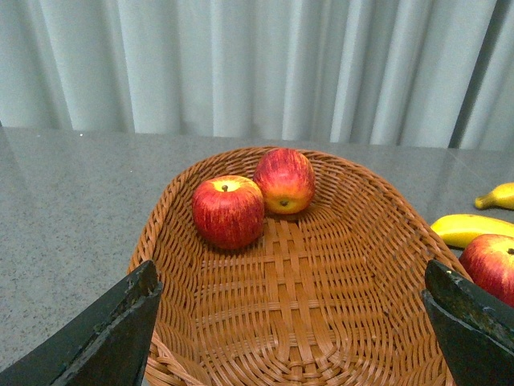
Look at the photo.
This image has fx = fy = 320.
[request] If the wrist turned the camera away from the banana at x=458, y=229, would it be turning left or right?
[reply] left
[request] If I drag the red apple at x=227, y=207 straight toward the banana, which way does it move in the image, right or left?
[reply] right
